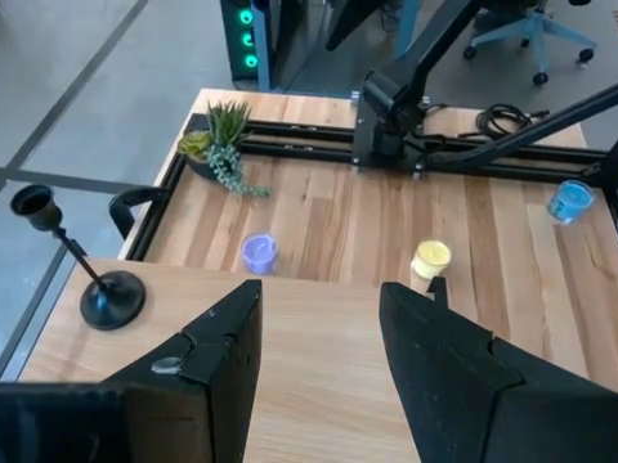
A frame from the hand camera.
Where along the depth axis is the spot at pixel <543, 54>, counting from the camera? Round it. It's about 245 cm away.
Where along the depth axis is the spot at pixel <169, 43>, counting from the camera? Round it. It's about 269 cm away.
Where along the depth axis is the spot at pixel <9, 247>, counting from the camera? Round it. It's about 172 cm away.
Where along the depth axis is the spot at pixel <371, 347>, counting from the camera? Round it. It's about 41 cm away.
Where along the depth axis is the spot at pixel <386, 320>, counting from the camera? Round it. It's about 10 cm away.
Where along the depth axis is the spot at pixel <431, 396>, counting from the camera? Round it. It's about 8 cm away.
